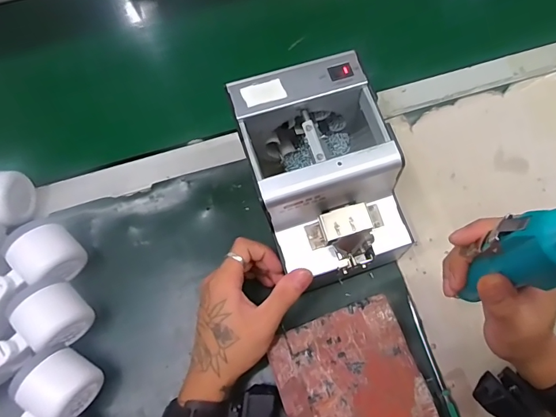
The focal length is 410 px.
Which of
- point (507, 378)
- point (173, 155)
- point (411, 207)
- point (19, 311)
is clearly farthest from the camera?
point (173, 155)

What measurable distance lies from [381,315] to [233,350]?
0.144 metres

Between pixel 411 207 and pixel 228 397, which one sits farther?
pixel 411 207

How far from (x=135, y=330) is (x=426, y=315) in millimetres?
311

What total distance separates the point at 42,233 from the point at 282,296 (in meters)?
0.266

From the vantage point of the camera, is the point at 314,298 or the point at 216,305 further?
the point at 314,298

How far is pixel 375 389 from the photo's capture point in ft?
1.226

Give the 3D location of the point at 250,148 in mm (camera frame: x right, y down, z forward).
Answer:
(-21, -51, 361)

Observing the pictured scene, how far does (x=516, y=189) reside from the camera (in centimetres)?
46.1

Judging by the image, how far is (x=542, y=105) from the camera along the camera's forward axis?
19.66 inches

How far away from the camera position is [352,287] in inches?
17.60

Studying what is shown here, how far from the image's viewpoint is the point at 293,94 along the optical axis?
366 millimetres

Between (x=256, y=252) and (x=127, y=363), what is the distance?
18.3 centimetres

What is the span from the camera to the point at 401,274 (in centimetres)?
44.5

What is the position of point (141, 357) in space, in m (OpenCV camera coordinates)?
(-0.139, 0.156, 0.451)

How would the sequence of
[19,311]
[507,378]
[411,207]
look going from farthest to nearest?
[411,207] → [19,311] → [507,378]

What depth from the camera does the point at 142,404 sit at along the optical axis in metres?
0.435

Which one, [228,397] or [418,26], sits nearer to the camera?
[228,397]

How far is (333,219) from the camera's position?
0.369m

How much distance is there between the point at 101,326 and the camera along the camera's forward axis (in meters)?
0.461

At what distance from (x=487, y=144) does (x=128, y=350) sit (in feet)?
1.558

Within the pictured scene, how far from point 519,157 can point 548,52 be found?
6.47 inches

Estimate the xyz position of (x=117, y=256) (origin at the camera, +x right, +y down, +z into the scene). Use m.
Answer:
(-0.173, 0.053, 0.485)
